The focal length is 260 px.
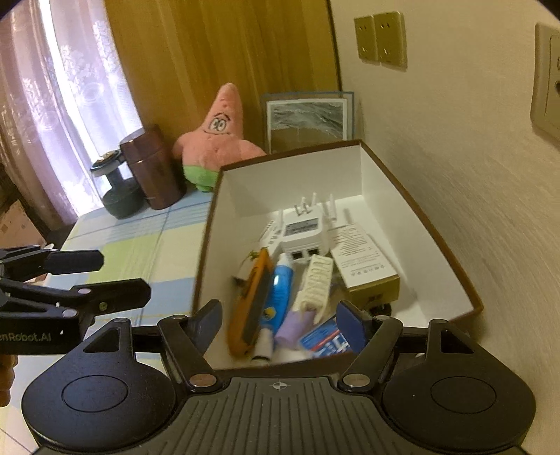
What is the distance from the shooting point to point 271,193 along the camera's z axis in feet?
1.533

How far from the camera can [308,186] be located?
464 mm

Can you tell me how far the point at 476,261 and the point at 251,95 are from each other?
0.567m

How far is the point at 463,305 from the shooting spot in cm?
18.8

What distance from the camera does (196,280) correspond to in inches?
9.86

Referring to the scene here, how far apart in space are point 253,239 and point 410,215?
264 mm

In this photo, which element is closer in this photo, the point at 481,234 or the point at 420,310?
the point at 481,234

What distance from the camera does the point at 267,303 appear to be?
0.337 m

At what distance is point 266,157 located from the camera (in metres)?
0.423

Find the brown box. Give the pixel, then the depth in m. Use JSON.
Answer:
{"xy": [417, 212], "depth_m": 0.266}

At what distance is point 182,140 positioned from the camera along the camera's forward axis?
56.0 cm

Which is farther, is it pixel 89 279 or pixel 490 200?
pixel 89 279

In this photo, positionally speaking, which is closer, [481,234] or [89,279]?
[481,234]

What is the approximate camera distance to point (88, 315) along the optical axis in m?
0.110

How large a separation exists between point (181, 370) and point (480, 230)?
0.299m

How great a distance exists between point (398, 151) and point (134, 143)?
54.1 centimetres

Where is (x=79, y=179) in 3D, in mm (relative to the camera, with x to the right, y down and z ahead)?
(-1405, -444, 1420)

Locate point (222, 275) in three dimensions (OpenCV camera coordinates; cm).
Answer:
(-6.9, 4.1, 31.5)
